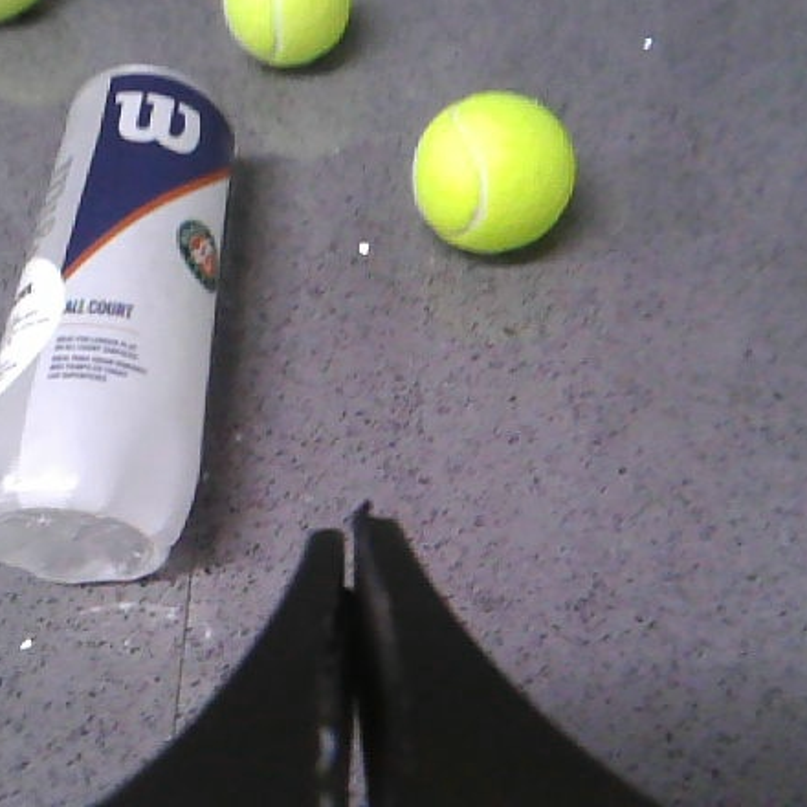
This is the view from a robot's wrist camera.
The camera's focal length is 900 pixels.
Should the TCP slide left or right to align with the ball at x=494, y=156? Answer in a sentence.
To center on the ball at x=494, y=156, the arm must translate right.
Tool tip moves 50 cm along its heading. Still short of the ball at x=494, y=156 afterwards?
No.
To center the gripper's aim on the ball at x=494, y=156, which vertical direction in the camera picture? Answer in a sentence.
In the wrist camera image, pointing straight at the ball at x=494, y=156 requires the gripper to move up.
